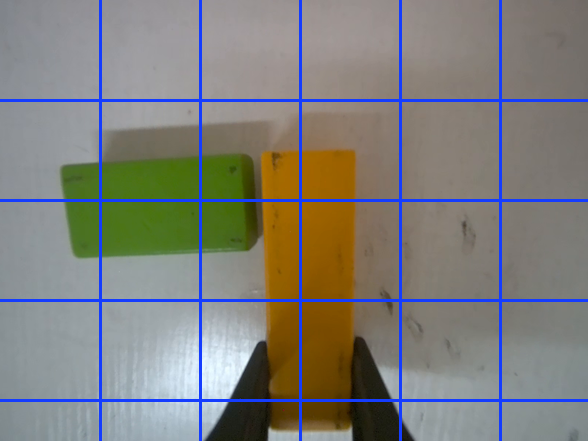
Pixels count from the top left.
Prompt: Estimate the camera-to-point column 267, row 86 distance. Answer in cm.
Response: 9

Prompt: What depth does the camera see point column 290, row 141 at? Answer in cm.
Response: 9

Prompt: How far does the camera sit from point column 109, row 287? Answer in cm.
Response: 10

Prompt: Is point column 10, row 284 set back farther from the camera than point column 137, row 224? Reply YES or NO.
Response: YES

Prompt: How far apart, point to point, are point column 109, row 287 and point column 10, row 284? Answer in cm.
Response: 4

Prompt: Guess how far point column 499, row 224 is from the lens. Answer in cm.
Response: 9

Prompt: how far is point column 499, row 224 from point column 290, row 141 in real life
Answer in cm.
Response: 8

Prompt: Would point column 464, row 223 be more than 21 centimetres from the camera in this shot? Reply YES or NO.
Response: NO

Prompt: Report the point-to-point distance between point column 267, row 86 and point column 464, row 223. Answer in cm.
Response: 9

